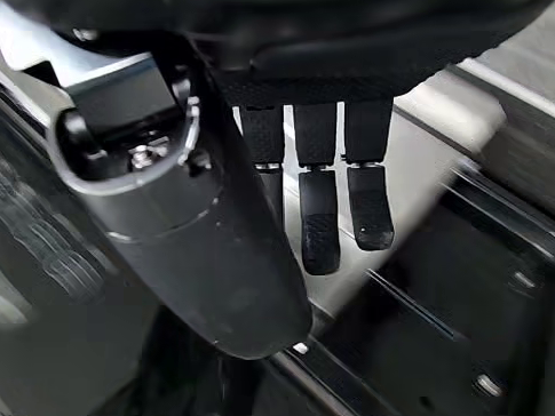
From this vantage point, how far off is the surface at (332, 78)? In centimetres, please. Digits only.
7.6
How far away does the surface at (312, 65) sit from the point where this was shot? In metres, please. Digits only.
0.056
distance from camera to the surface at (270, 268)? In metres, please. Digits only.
0.074
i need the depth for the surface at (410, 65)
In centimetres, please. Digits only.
5.7
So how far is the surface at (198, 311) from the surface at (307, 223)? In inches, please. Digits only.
3.1
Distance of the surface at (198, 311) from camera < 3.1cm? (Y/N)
N.
